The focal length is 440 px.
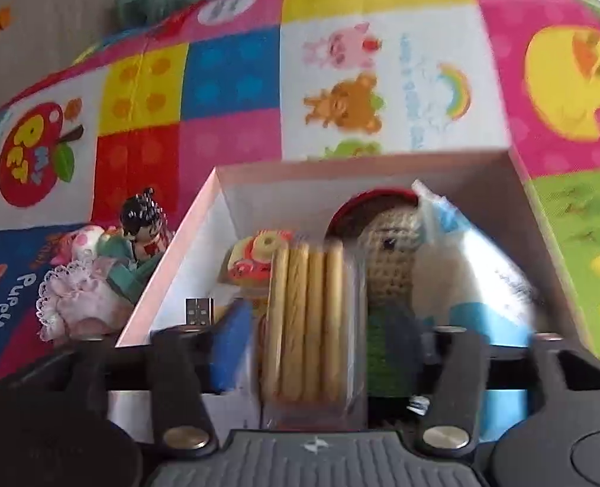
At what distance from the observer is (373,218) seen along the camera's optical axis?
0.219m

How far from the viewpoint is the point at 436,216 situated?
0.184m

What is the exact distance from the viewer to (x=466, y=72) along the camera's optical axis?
0.355 meters

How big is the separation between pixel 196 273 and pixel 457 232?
154 mm

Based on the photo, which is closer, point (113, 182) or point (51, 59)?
point (113, 182)

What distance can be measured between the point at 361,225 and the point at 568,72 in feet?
0.952

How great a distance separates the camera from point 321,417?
6.59 inches

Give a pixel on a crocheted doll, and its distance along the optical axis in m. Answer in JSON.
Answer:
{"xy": [383, 260], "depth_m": 0.204}

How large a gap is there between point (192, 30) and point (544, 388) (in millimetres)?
478

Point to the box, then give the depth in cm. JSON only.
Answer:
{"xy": [185, 237], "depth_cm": 24.8}

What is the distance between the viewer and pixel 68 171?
42.4cm

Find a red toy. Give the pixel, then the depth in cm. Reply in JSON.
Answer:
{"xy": [253, 257], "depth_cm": 28.3}

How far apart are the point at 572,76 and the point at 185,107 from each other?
375mm

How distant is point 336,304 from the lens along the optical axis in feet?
0.588

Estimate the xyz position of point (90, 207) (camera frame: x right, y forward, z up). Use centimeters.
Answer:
(-21.3, 41.2, 3.3)

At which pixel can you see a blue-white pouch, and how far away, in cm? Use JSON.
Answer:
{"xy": [480, 278], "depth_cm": 15.8}

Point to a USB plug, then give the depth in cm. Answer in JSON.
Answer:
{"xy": [198, 314], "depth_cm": 20.0}

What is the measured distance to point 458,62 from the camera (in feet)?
1.171

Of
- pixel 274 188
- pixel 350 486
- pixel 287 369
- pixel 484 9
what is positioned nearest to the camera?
pixel 350 486

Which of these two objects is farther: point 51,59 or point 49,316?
point 51,59

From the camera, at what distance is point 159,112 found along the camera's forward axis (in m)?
0.410

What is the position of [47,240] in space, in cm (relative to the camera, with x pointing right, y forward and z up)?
(-25.2, 39.0, -0.2)
